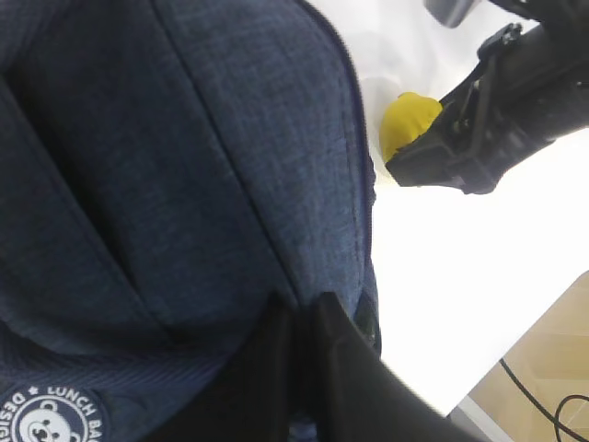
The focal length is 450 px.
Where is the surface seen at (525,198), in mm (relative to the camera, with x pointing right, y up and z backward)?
(207, 7, -408)

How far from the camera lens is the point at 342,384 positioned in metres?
0.077

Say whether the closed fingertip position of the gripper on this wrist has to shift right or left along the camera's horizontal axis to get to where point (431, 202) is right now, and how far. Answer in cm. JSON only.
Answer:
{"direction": "right", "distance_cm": 11.0}

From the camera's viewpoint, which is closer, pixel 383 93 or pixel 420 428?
pixel 420 428

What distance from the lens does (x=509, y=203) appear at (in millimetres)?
402

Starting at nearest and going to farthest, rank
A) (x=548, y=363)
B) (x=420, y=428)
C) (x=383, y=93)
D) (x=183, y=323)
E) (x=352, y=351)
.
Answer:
(x=420, y=428), (x=352, y=351), (x=183, y=323), (x=383, y=93), (x=548, y=363)

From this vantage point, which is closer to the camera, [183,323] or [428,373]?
[183,323]

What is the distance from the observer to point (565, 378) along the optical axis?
145.2cm

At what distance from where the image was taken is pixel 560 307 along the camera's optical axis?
1.423 meters

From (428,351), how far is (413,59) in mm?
239

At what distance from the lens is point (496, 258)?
1.311ft

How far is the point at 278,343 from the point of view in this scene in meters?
0.090

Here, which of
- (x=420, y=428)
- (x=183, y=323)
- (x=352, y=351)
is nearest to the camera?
(x=420, y=428)

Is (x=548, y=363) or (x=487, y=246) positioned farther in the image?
(x=548, y=363)

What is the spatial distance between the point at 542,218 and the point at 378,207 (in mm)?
169

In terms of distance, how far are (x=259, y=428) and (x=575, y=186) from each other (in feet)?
1.486

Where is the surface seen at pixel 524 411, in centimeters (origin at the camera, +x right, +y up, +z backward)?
(69.2, -61.8, -137.8)

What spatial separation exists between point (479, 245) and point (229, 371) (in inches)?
14.00

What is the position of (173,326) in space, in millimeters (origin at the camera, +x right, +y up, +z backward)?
(-33, -32, -122)

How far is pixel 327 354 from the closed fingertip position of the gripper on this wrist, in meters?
0.034

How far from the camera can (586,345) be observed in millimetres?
1479

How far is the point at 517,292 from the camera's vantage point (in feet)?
1.344

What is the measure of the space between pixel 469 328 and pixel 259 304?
33.2 centimetres

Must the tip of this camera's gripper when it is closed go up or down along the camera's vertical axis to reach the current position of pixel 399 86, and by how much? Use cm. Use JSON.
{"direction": "up", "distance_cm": 12.9}

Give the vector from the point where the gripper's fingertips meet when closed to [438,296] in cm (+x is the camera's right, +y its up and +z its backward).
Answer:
(11.8, -4.1, -26.1)

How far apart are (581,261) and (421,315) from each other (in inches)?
7.08

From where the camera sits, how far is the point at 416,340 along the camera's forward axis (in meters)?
0.376
